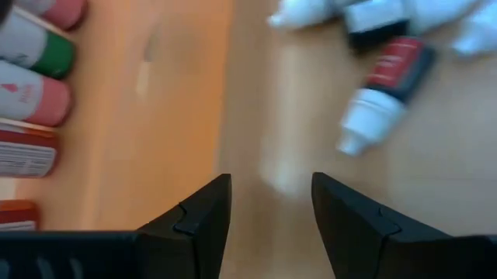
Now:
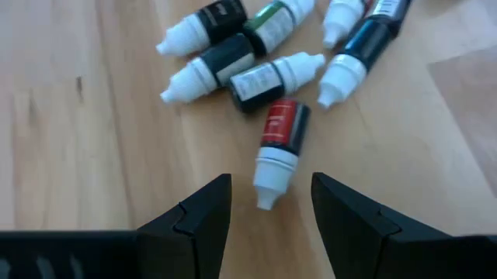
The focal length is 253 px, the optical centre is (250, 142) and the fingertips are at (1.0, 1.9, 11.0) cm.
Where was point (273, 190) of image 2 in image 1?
[364, 136]
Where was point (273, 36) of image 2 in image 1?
out of view
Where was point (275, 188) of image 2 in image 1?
[366, 135]
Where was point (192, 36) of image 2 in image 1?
out of view
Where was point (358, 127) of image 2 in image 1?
out of view
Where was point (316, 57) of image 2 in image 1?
out of view
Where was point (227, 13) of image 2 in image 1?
out of view
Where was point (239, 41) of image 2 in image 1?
out of view
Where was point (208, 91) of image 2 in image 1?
[321, 18]
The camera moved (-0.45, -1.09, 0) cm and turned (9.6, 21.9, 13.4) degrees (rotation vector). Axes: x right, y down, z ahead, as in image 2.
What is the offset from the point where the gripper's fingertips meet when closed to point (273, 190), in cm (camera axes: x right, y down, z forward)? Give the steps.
In image 1: (364, 136)
Lens distortion: small
Without the rotation = (364, 136) rotated by (-9.6, -21.9, -13.4) degrees = (262, 164)
Parallax in y = 164 − 190 = -26 px
Pixels from centre = 164 − 142 = 22 px
Depth = (focal length × move down − pixels from centre × move ahead) ÷ parallax = (253 × (-1.09) − 22 × 0) ÷ (-26) = (-275.77 − 0) ÷ (-26) = -275.77 ÷ (-26) = 10.6 cm
Right of the camera = (x − centre x) × depth ÷ focal length = (273 − 250) × 10.6 ÷ 253 = 1.0 cm
Down from the camera = (y − centre y) × depth ÷ focal length = (190 − 142) × 10.6 ÷ 253 = 2.0 cm
Offset = (right, down, depth) − fingertips = (1.0, 2.0, 10.6) − (1.0, 1.9, 11.0) = (0.0, 0.1, -0.4) cm
Would the fingertips close on that exact spot? yes
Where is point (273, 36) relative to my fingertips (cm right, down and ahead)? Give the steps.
In image 1: out of view, so can't triangulate
Depth by eye ≈ 12.2 cm
Right of the camera = (x − centre x) × depth ÷ focal length = (273 − 250) × 12.2 ÷ 253 = 1.1 cm
Down from the camera = (y − centre y) × depth ÷ focal length = (36 − 142) × 12.2 ÷ 253 = -5.1 cm
Offset = (right, down, depth) − fingertips = (1.1, -5.1, 12.2) − (1.0, 1.9, 11.0) = (0.1, -7.0, 1.2) cm
Would the fingertips close on that exact spot? no
